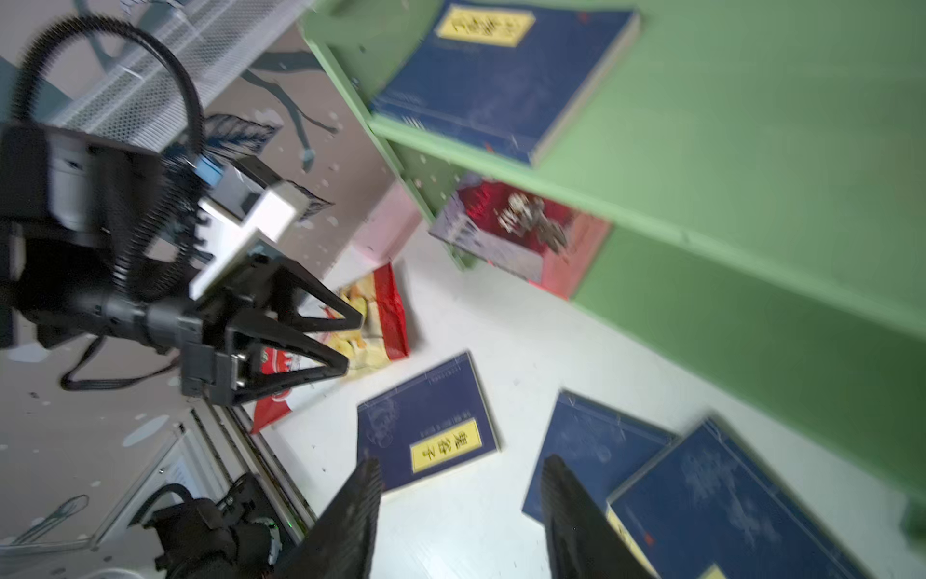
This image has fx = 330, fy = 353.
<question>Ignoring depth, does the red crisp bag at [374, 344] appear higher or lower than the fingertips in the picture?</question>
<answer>Higher</answer>
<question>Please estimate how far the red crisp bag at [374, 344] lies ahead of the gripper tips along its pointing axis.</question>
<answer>Around 32.7 cm</answer>
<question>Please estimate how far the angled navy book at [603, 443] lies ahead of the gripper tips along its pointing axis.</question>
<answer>Around 18.2 cm</answer>
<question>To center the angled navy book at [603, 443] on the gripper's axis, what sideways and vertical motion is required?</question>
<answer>15.2 cm right, 21.0 cm down</answer>
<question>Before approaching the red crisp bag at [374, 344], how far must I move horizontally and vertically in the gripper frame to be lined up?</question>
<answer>12.9 cm left, 19.7 cm down</answer>
